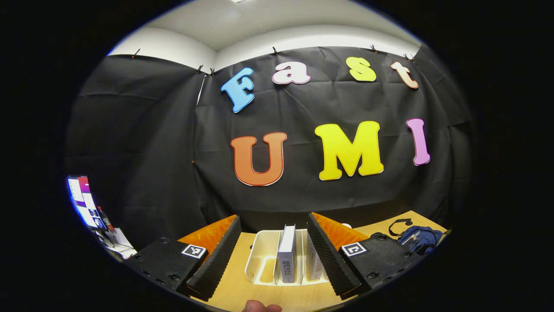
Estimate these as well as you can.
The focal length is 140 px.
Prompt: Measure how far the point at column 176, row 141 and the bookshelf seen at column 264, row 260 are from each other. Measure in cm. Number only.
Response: 73.9

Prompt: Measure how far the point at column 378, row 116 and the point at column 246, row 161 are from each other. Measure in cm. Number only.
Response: 69.3

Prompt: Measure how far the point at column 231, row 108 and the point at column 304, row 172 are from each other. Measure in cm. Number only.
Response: 53.4

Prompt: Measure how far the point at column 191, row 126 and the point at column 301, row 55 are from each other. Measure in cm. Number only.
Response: 80.6

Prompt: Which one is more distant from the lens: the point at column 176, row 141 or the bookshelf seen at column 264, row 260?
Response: point at column 176, row 141

